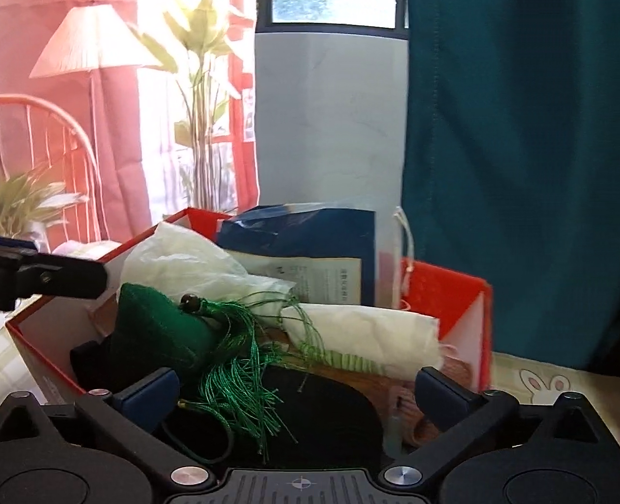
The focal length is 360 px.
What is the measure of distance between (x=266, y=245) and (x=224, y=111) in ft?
2.15

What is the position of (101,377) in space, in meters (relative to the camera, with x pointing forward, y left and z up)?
(0.220, 0.151, -0.088)

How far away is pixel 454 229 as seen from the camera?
0.36 meters

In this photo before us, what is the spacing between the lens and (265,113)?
1827 millimetres

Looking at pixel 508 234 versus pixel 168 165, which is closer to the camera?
pixel 508 234

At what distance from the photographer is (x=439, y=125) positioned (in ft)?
1.05

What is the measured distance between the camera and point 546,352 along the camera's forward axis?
1.162 ft

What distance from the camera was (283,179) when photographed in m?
1.97

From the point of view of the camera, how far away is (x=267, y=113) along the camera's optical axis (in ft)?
5.98

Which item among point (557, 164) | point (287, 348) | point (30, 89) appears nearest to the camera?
point (287, 348)

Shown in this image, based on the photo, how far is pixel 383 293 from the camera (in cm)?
27.5

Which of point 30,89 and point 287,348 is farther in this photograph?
point 30,89

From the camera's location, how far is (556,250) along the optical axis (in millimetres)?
297

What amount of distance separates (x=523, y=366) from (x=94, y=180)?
710mm

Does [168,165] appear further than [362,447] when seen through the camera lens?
Yes

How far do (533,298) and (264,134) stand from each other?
1.75m

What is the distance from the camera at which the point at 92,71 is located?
47.5cm

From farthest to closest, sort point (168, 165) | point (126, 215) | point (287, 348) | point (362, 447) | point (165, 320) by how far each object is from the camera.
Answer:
point (168, 165)
point (126, 215)
point (287, 348)
point (165, 320)
point (362, 447)

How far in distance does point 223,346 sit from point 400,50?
1.82 m

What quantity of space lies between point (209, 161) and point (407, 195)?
588 millimetres

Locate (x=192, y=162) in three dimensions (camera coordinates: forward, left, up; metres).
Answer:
(0.777, 0.262, 0.206)

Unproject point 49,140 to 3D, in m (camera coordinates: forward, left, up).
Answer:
(0.446, 0.407, 0.188)

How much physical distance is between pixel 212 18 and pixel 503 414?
34.55 inches
